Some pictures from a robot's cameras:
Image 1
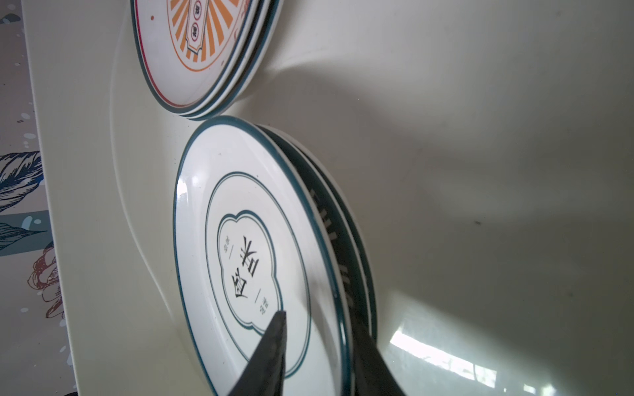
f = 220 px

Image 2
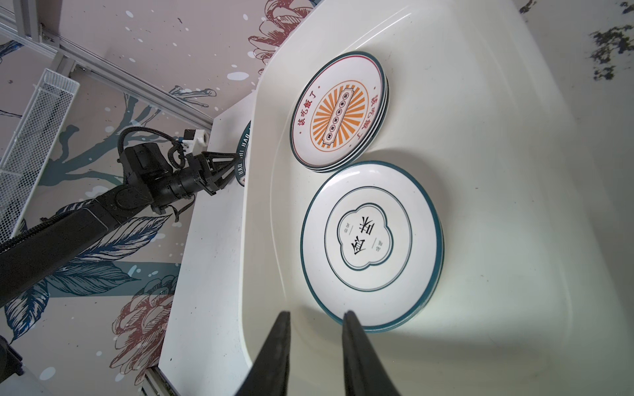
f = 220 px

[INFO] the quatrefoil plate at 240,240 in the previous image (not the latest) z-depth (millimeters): 147
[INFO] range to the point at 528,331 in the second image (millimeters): 171
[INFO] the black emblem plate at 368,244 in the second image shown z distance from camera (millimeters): 274
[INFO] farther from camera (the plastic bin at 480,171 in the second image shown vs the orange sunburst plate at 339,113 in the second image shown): orange sunburst plate
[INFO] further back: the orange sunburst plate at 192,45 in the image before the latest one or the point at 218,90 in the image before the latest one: orange sunburst plate at 192,45 in the image before the latest one
